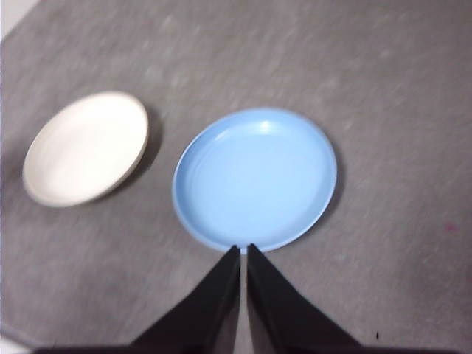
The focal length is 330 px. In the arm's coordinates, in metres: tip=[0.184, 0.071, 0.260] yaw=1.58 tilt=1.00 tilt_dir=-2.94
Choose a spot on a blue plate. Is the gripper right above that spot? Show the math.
Blue plate: pixel (256, 179)
Where the gripper would land: (315, 346)
Offset right in the picture: about -0.048 m
Offset up in the picture: about 0.186 m
Picture right, in the arm's axes = (cos(yaw), sin(yaw)) = (cos(1.58), sin(1.58)) = (-0.009, 1.000)
Picture up, in the arm's axes = (-sin(yaw), cos(yaw)) = (-1.000, -0.009)
Move = offset right * picture right + offset up * picture up = -0.048 * (-0.009, 1.000) + 0.186 * (-1.000, -0.009) = (-0.186, -0.050) m
New position = tip + move = (0.184, 0.071) + (-0.186, -0.050) = (-0.002, 0.021) m
Length of the move = sqrt((-0.186)^2 + (-0.050)^2) = 0.193 m
Lined up (within 0.02 m)? 0.193 >= 0.02, so no
